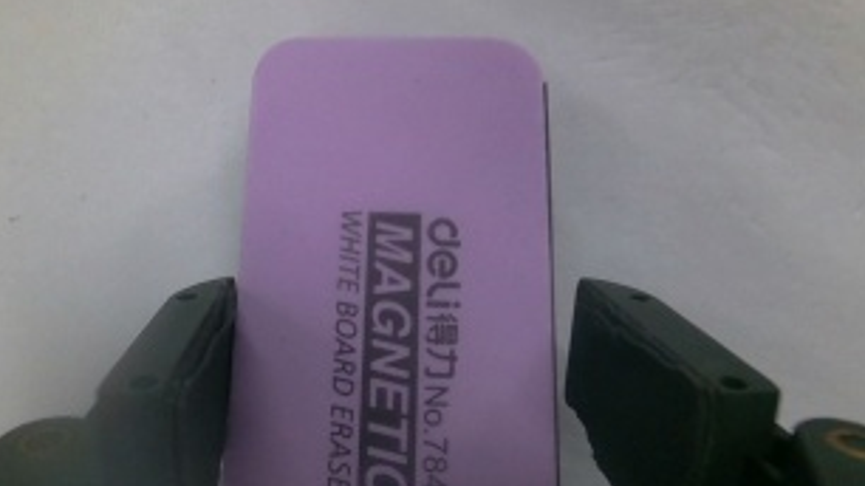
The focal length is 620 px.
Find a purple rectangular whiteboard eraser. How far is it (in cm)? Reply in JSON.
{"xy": [388, 473], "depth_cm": 7.9}
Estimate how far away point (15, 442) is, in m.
0.062
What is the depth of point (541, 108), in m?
0.086
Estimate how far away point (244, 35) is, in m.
0.138
